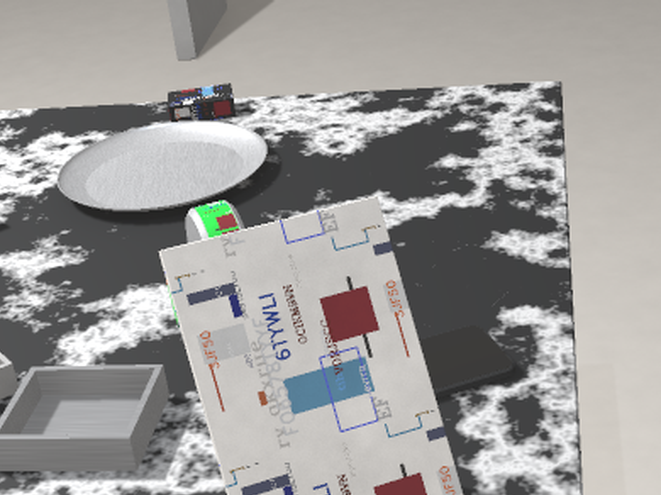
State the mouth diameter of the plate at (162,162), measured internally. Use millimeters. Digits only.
207
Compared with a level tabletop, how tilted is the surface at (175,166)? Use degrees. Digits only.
0
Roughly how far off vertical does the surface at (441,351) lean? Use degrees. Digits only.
90
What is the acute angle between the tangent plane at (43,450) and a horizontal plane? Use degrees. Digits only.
90
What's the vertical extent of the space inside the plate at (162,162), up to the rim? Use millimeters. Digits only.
12
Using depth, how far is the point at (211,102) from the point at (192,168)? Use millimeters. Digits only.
134
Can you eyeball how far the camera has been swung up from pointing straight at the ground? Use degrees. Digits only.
63
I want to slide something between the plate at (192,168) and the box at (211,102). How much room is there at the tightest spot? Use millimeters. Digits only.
28
